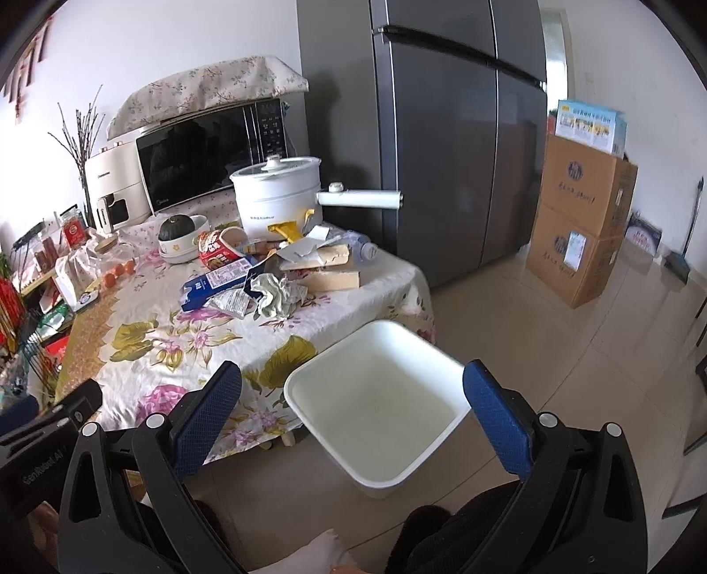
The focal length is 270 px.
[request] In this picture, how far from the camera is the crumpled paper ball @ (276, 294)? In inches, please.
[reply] 15.9 inches
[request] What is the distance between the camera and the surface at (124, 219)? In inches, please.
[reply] 24.8 inches
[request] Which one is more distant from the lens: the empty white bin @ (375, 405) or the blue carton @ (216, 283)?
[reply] the empty white bin
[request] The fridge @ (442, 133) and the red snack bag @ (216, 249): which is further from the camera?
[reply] the fridge
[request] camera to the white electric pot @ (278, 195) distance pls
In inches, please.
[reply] 22.3 inches
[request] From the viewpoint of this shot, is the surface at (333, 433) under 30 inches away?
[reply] yes
